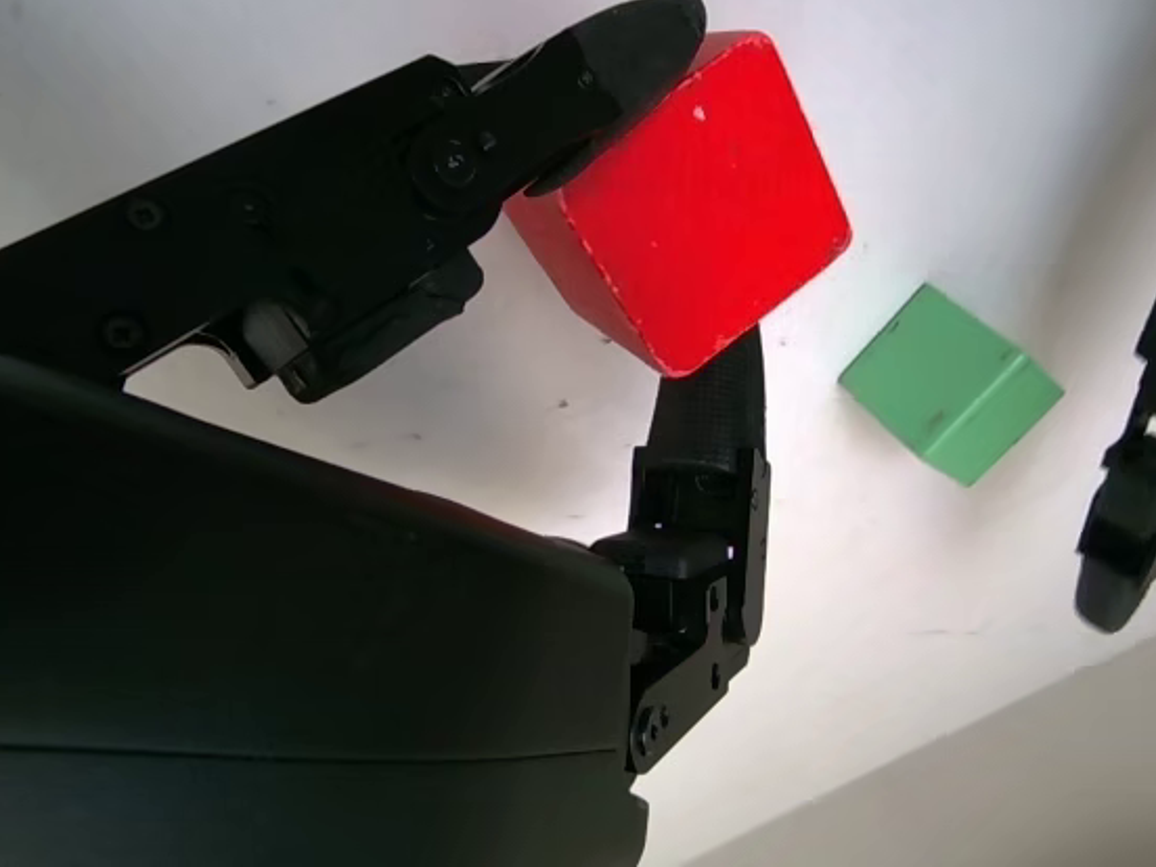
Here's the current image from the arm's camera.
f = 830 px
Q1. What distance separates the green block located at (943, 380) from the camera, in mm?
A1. about 283 millimetres

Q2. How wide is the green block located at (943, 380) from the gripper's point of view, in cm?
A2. about 6.2 centimetres

